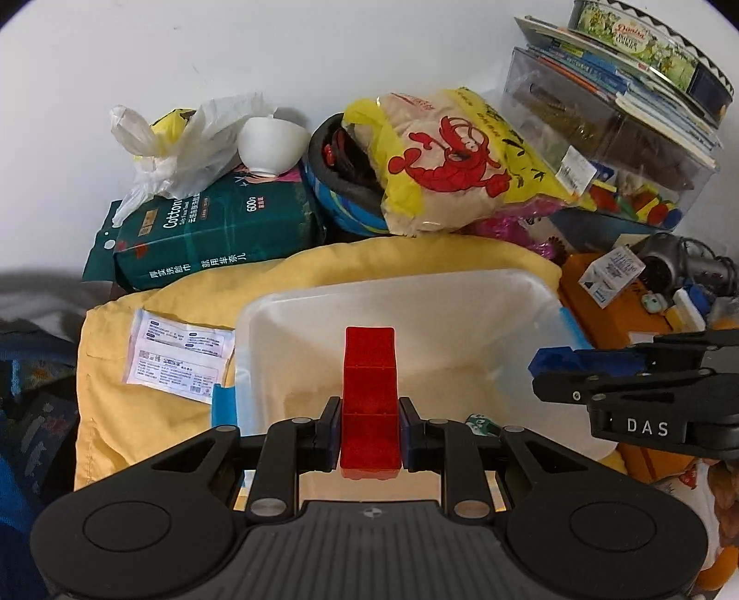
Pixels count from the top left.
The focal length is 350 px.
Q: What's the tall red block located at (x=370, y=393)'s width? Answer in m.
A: 0.02 metres
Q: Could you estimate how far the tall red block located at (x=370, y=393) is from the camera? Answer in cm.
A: 14 centimetres
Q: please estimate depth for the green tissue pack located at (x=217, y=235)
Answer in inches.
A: 14 inches
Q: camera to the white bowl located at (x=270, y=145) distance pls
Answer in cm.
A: 37 centimetres
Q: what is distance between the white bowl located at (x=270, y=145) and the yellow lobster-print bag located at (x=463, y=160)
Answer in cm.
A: 23 centimetres
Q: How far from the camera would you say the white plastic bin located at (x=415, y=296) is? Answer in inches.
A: 11 inches
